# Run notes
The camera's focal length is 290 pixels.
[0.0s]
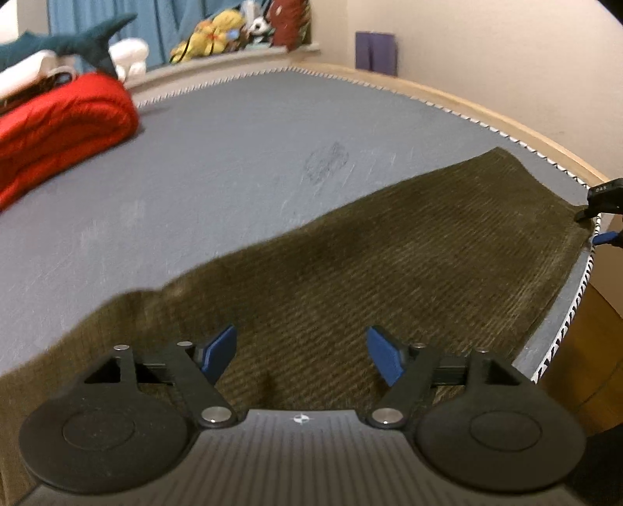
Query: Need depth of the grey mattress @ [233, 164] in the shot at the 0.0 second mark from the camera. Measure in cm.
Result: 43.0 centimetres or so.
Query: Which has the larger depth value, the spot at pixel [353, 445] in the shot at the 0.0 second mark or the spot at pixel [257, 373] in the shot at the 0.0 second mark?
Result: The spot at pixel [257, 373] in the shot at the 0.0 second mark sits farther back.
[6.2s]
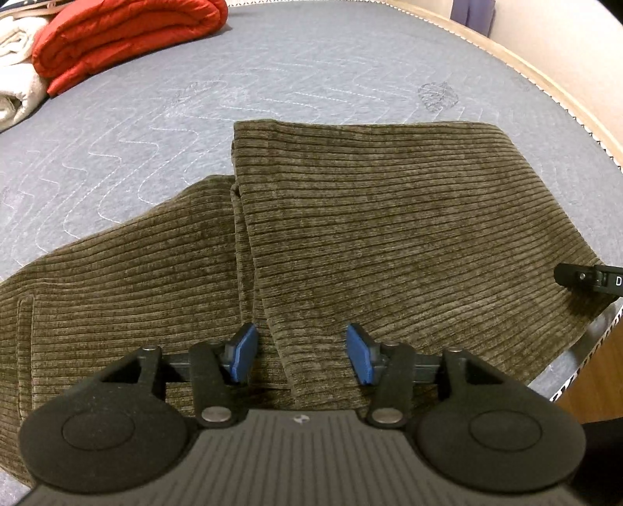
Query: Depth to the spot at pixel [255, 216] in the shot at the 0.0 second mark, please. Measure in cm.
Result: Close to 32.4 centimetres.
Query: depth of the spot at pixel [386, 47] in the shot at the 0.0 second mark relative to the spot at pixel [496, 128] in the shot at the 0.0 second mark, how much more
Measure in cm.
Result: About 43.3 centimetres.
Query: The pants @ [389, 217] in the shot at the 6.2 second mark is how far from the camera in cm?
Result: Depth: 17.7 centimetres.
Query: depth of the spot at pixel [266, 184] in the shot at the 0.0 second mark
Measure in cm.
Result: 37.6 centimetres.
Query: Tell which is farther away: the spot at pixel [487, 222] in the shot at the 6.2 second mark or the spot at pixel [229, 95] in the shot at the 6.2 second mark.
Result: The spot at pixel [229, 95] in the shot at the 6.2 second mark, by depth.
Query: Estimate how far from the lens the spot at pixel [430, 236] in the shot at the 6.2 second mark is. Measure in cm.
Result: That's 17.8 centimetres.
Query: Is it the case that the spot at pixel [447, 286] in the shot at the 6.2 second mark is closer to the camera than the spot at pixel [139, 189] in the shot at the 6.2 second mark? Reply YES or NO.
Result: YES
